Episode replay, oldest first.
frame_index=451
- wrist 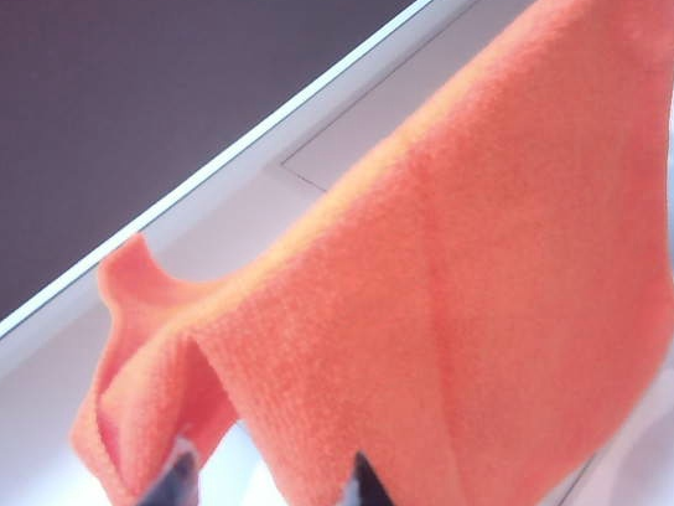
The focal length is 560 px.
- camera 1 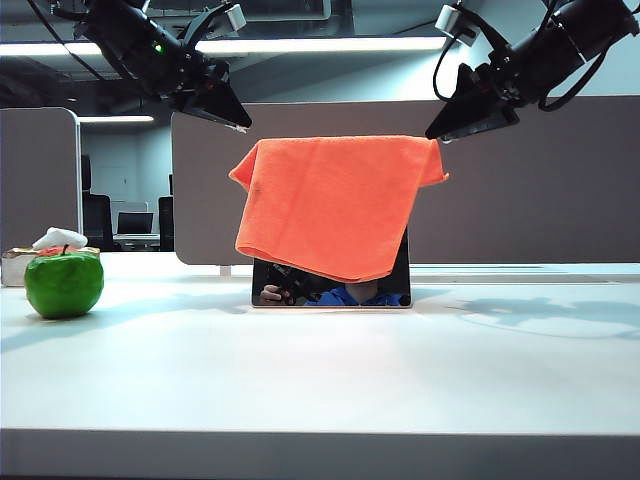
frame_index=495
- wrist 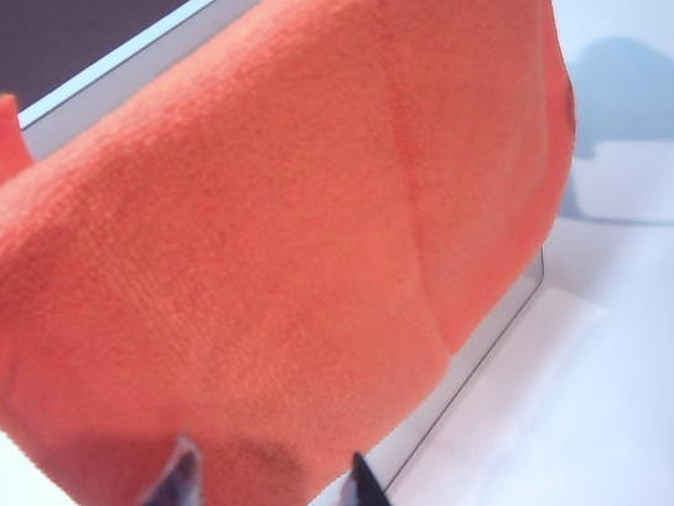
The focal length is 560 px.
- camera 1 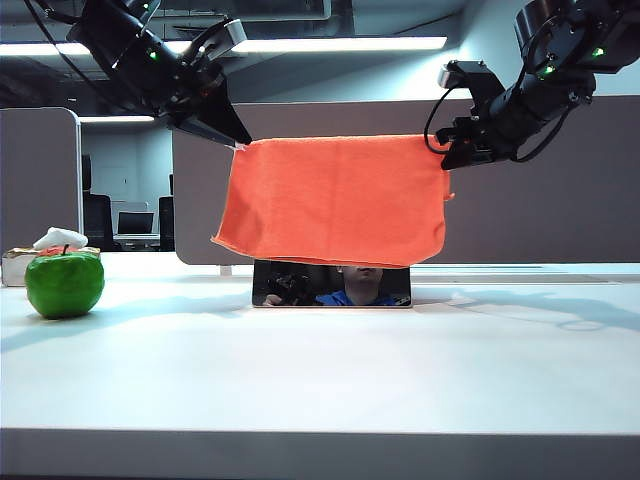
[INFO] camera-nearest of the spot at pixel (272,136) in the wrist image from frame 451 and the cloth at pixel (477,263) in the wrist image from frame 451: cloth at pixel (477,263) in the wrist image from frame 451
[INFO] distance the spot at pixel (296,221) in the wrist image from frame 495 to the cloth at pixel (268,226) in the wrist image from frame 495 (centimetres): 0.9
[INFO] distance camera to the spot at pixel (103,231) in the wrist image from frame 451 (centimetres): 44.0
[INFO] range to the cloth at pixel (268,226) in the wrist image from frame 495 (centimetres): 14.7
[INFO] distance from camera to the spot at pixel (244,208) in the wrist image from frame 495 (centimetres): 14.1
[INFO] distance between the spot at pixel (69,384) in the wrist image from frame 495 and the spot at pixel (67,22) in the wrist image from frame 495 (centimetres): 36.0
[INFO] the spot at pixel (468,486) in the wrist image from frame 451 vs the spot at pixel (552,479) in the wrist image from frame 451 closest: spot at pixel (468,486) in the wrist image from frame 451
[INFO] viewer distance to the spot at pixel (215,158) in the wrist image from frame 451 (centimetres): 49.2
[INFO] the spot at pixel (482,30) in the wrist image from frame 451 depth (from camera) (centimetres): 57.6
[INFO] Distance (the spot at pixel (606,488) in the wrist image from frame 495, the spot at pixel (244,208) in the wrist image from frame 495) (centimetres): 25.2
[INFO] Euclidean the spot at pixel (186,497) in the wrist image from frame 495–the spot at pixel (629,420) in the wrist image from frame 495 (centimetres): 28.8
